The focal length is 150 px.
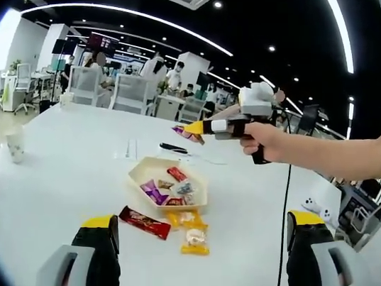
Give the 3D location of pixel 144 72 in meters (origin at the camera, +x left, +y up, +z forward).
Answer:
(0.685, 1.030, 1.950)

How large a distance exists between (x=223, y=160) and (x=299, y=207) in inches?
16.87

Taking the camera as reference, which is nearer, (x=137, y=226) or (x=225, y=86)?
(x=137, y=226)

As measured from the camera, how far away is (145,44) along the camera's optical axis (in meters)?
4.925

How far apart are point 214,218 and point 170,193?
124 mm

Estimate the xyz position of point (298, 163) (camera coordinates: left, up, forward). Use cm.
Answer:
(-19.7, -3.6, 22.3)

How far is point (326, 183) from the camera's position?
1004 mm

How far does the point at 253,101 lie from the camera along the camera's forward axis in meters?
0.269

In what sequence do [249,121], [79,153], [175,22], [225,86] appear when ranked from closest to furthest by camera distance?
[249,121] < [79,153] < [175,22] < [225,86]

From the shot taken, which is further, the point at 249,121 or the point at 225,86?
the point at 225,86

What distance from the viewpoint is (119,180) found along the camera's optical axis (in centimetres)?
34.0

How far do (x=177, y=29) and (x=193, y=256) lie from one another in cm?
516.5

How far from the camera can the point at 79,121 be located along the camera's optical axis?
55.6 cm

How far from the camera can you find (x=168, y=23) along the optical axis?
2838mm

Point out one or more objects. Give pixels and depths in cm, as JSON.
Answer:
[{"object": "container", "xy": [168, 181], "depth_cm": 40.7}]

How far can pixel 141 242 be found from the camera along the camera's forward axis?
21.0 centimetres

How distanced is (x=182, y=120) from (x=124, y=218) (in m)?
2.963

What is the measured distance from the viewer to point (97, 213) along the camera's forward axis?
223 millimetres
